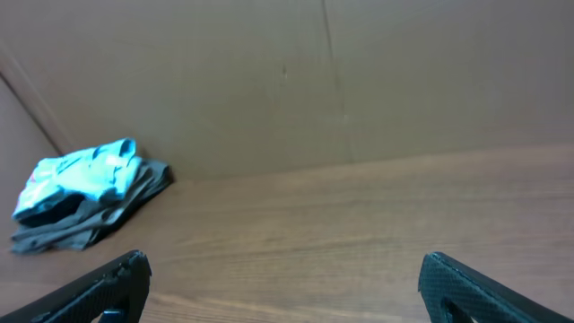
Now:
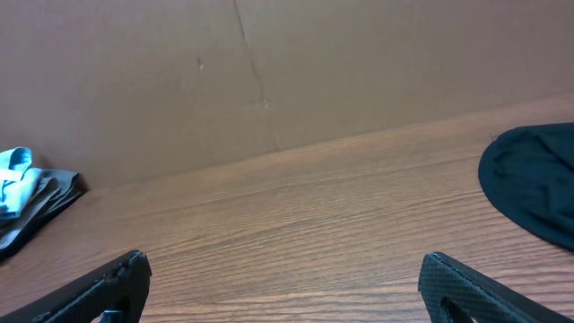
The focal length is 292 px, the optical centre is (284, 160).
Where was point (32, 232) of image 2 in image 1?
[131, 213]
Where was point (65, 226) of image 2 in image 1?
[155, 211]
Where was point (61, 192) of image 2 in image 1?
[154, 180]
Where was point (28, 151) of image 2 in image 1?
[133, 141]
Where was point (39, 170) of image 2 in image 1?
[140, 160]
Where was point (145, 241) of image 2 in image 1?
[225, 236]
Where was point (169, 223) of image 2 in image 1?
[245, 222]
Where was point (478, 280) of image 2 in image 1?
on the gripper
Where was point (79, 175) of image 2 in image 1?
[169, 167]
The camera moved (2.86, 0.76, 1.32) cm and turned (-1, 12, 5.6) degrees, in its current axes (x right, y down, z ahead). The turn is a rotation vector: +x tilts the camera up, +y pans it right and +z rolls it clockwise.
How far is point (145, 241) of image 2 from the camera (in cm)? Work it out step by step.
Match in image 1: (225, 236)
Lens distortion: small
With the camera's turn undone = (225, 236) rotated by (1, -12, -5.6) degrees = (166, 244)
Disparity in x = 166 - 145 = 21 px
Pixels from centre = 166 - 284 = -118 px
Depth = (focal length * move right - pixels from centre * move ahead) / disparity = (292 * 2.86 - (-118) * 1.32) / 21 = (835.12 - (-155.76)) / 21 = 990.88 / 21 = 47.2 cm
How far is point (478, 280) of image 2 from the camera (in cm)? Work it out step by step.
Match in image 1: it moves with the camera, so can't triangulate
Depth: about 7.1 cm
